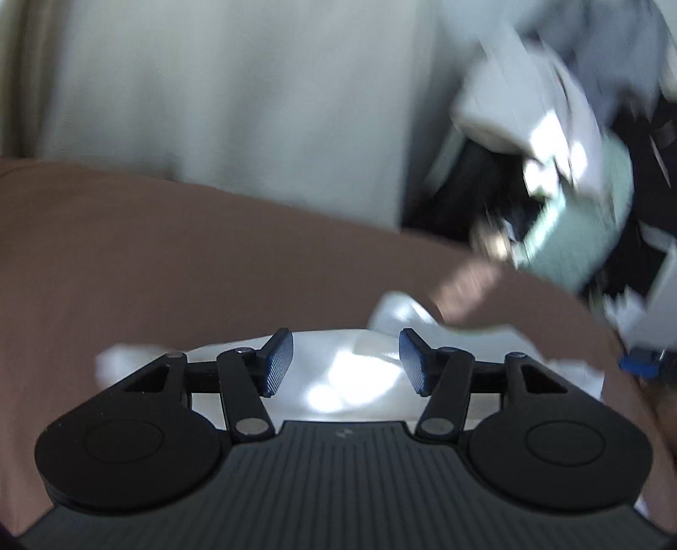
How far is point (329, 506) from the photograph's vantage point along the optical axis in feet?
0.13

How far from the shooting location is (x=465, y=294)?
1.426 ft

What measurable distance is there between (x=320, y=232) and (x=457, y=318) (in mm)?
215

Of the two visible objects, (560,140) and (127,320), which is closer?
(127,320)

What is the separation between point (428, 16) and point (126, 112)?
0.67 m

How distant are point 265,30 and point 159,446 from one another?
621 millimetres

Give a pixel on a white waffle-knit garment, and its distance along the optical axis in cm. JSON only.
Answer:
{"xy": [351, 377], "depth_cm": 22.7}

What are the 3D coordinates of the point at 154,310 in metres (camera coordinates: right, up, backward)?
(-0.163, -0.038, -0.240)

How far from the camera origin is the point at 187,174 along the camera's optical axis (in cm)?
52.9

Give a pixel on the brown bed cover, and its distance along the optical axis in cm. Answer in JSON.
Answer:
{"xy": [169, 262], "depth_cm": 29.0}

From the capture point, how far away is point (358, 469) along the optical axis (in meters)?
0.05

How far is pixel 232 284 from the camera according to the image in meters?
0.30

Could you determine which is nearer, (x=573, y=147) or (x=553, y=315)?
(x=553, y=315)

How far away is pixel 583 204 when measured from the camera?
75.8 cm

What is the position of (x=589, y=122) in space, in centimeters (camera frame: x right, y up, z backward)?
(64.1, 37.5, -56.9)

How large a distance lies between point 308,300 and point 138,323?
0.17 metres

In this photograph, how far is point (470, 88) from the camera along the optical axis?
602 mm

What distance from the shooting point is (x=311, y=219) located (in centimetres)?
45.4

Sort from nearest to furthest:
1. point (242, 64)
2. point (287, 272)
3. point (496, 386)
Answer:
1. point (496, 386)
2. point (287, 272)
3. point (242, 64)
